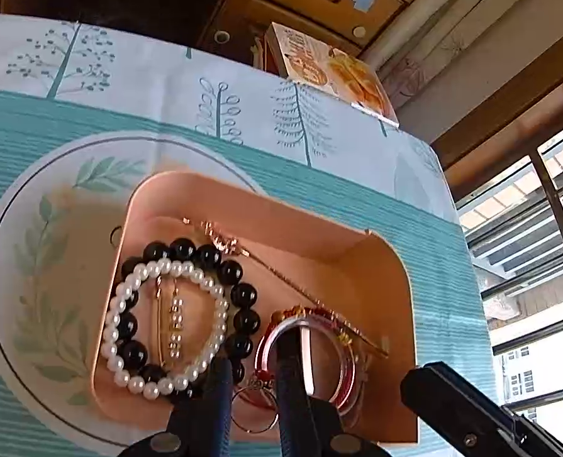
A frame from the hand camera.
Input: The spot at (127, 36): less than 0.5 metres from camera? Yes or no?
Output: yes
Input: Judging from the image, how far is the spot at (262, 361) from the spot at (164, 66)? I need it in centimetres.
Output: 24.6 centimetres
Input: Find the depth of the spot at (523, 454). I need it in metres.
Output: 0.096 metres
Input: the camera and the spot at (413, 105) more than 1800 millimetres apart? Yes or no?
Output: no
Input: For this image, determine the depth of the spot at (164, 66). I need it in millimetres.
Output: 294 millimetres
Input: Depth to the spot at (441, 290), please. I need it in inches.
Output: 13.4 inches
